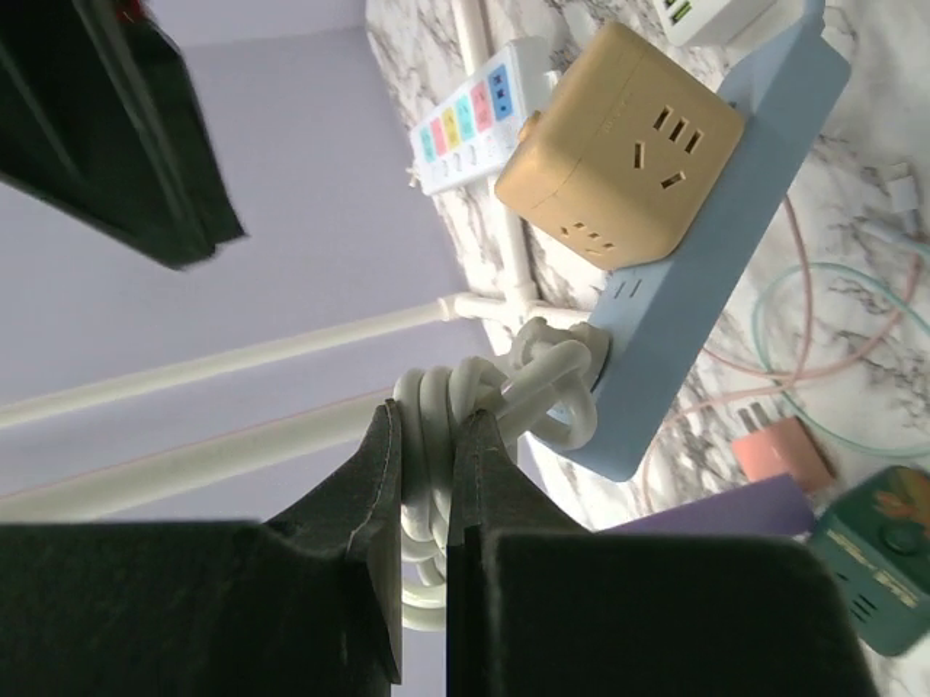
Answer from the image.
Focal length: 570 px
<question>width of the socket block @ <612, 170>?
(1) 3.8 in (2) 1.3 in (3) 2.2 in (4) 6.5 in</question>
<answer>3</answer>
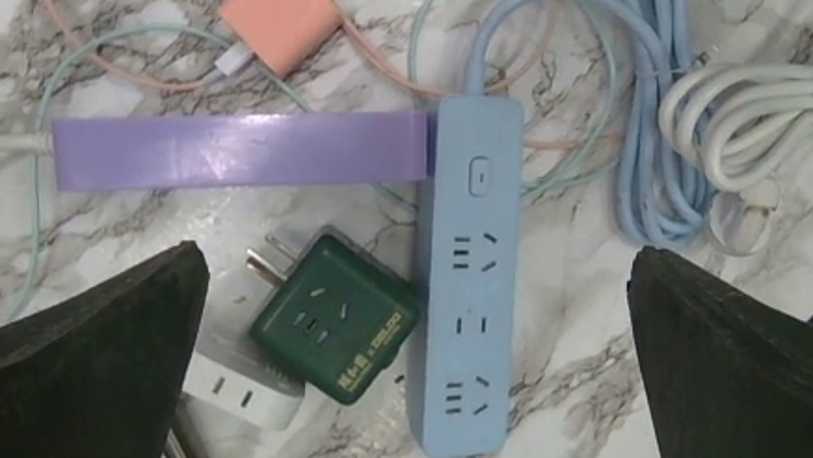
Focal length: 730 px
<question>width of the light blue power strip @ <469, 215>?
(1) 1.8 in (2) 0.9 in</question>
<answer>1</answer>
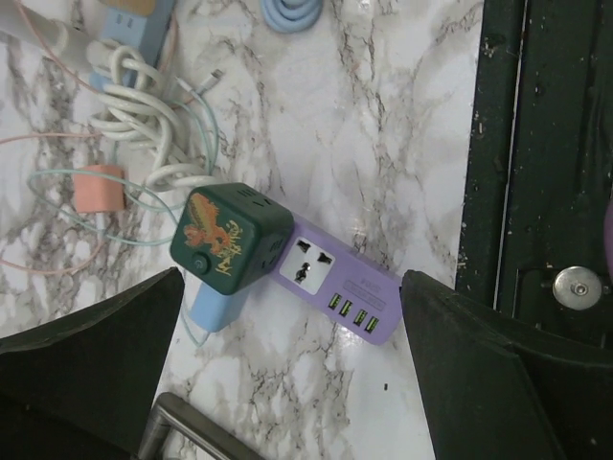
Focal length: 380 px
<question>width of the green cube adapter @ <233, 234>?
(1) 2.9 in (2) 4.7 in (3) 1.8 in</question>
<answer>1</answer>
